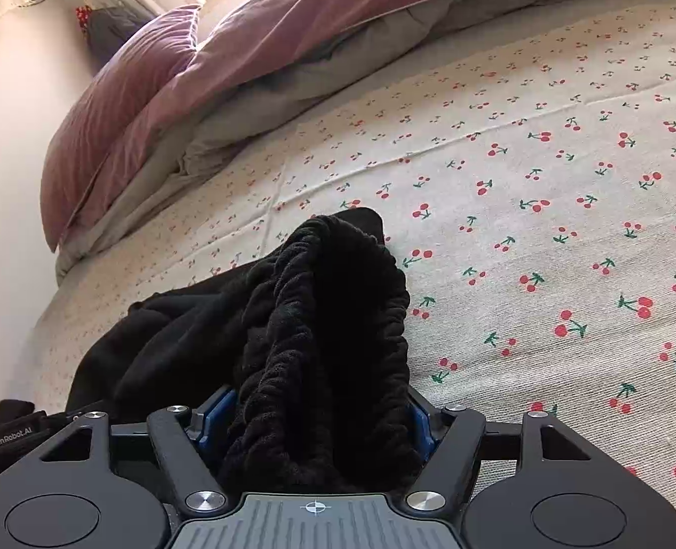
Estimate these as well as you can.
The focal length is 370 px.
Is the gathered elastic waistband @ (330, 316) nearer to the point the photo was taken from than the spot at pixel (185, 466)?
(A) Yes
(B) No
(B)
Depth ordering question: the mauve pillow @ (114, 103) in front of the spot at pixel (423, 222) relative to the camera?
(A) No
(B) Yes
(A)
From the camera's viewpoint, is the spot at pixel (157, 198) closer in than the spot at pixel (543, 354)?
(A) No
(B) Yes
(A)
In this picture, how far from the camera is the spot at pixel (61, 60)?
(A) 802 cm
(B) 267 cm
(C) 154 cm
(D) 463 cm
(C)
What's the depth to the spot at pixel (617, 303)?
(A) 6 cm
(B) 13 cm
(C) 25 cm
(B)
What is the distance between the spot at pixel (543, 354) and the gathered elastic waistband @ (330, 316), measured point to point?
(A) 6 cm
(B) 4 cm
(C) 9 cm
(C)
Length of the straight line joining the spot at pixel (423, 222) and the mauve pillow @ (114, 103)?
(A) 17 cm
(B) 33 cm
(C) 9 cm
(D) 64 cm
(D)
